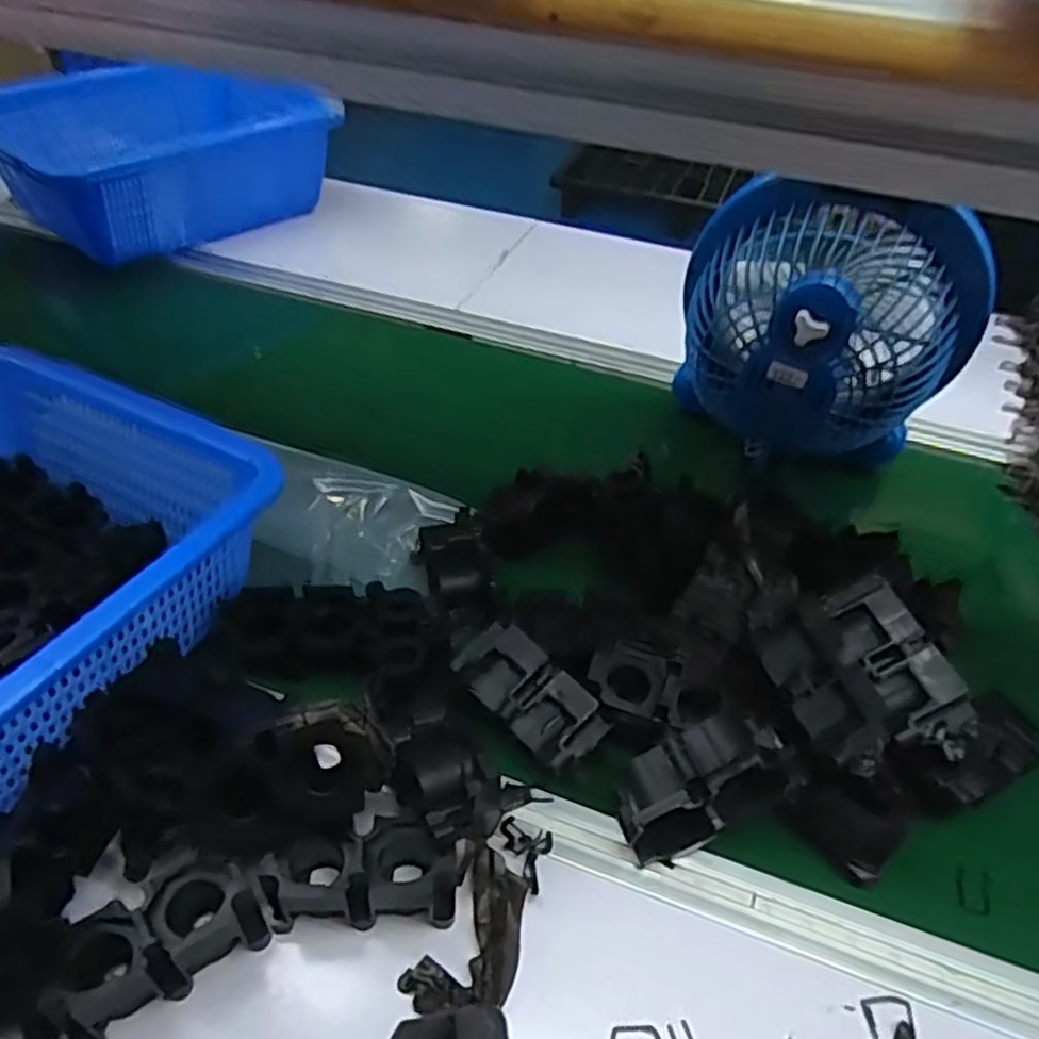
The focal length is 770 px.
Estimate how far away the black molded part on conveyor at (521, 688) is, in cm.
48.5
